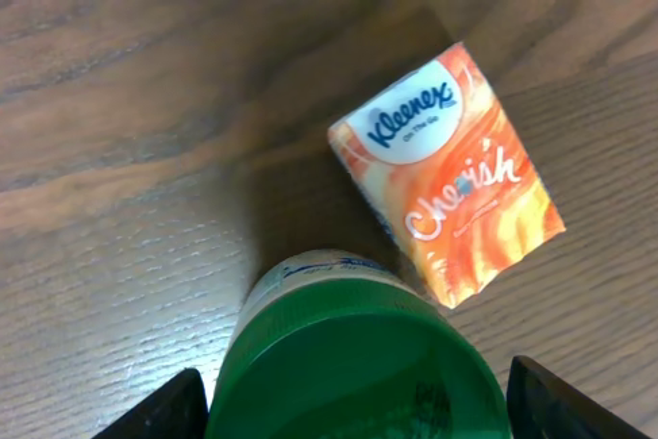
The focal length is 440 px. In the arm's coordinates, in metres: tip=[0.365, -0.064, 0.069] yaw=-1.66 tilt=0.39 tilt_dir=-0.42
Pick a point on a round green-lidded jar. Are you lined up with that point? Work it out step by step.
Round green-lidded jar: at (324, 338)
Spot straight below the gripper: (346, 402)
Offset right in the image ≈ -0.005 m
Offset up in the image ≈ 0.016 m
Image right, in the arm's axes = (cos(yaw), sin(yaw)) = (cos(-1.66), sin(-1.66)) = (-0.089, -0.996)
Image up, in the arm's axes = (-sin(yaw), cos(yaw)) = (0.996, -0.089)
Move = offset right × image right + offset up × image up = -0.005 × (-0.089, -0.996) + 0.016 × (0.996, -0.089) = (0.016, 0.004) m
Target = tip + move = (0.365, -0.064) + (0.016, 0.004) = (0.381, -0.060) m
Length of the move = √(0.016² + 0.004²) = 0.016 m
Lined up (within 0.02 m)? 0.016 < 0.02, so yes
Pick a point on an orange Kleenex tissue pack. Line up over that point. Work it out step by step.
Orange Kleenex tissue pack: at (449, 173)
Spot straight below the gripper: (346, 402)
Offset right in the image ≈ 0.039 m
Offset up in the image ≈ 0.054 m
Image right, in the arm's axes = (cos(yaw), sin(yaw)) = (cos(-1.66), sin(-1.66)) = (-0.089, -0.996)
Image up, in the arm's axes = (-sin(yaw), cos(yaw)) = (0.996, -0.089)
Move = offset right × image right + offset up × image up = 0.039 × (-0.089, -0.996) + 0.054 × (0.996, -0.089) = (0.050, -0.044) m
Target = tip + move = (0.365, -0.064) + (0.050, -0.044) = (0.415, -0.108) m
Length of the move = √(0.050² + (-0.044)²) = 0.067 m
Lined up to begin with (within 0.02 m)? 0.067 ≥ 0.02, so no
